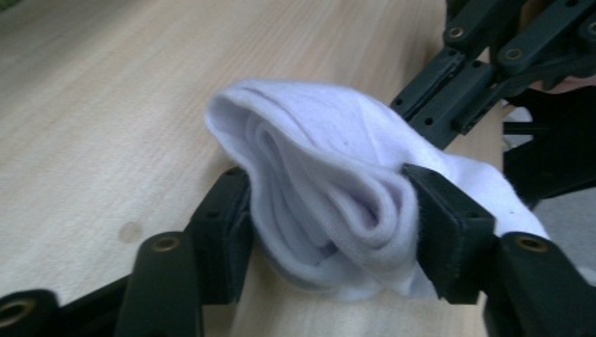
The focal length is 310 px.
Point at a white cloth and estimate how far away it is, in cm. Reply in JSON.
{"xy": [321, 145], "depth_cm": 8.1}
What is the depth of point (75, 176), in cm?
9.1
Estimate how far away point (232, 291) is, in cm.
6.9
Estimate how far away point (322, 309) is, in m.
0.10
